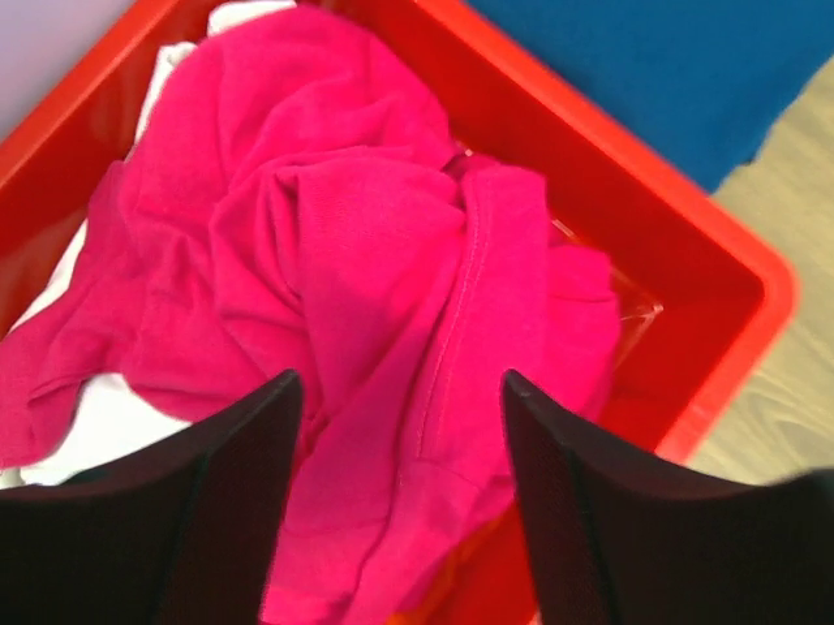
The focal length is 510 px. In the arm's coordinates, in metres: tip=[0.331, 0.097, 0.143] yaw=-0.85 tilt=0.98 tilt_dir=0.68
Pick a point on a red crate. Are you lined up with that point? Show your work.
Red crate: pixel (708, 293)
Where the gripper would land if lowered vertically: (396, 381)
Error right in the image: about 0.146 m
Error up in the image: about 0.039 m
Image right, in the arm's axes = (cos(yaw), sin(yaw)) = (cos(-0.85), sin(-0.85)) = (0.660, -0.751)
Image up, in the arm's axes = (-sin(yaw), cos(yaw)) = (0.751, 0.660)
Move = error right * image right + error up * image up = 0.146 * (0.660, -0.751) + 0.039 * (0.751, 0.660) = (0.126, -0.084) m
Goal = tip + move = (0.331, 0.097) + (0.126, -0.084) = (0.457, 0.013) m
Distance to move = sqrt(0.126^2 + (-0.084)^2) = 0.151 m
Lined up (within 0.02 m)? 0.151 >= 0.02, so no
